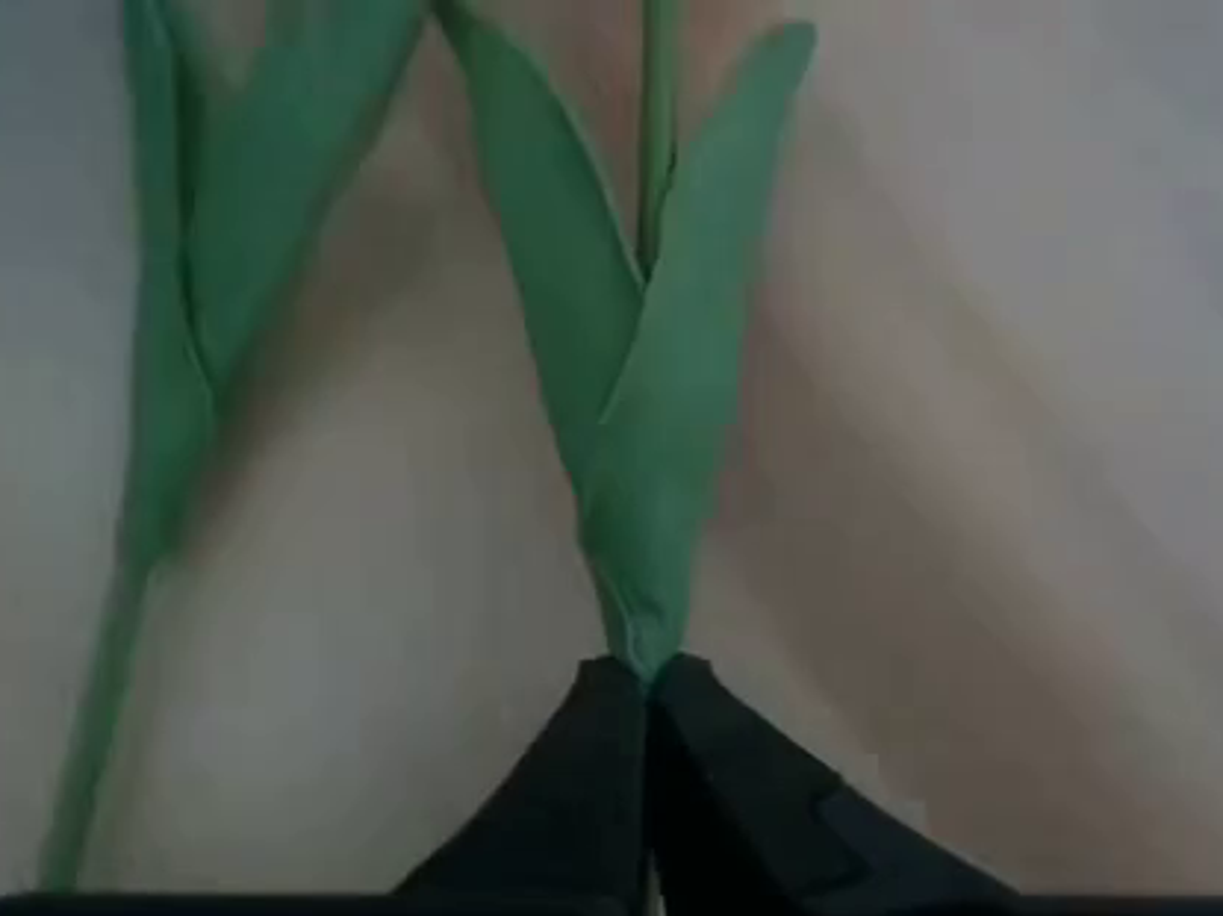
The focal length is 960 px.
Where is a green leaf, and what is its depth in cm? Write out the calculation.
Pixel: (570, 260)
Endpoints: (506, 241), (614, 211)
Size in pixels = sqrt((614 - 506)**2 + (241 - 211)**2) = 112 px
Actual size ~ 1.5 cm
Depth = focal length * actual size / size in pixels = 960 * 1.5 / 112 = 12.9 cm
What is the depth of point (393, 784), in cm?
11.6
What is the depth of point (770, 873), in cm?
6.1
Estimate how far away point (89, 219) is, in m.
0.13
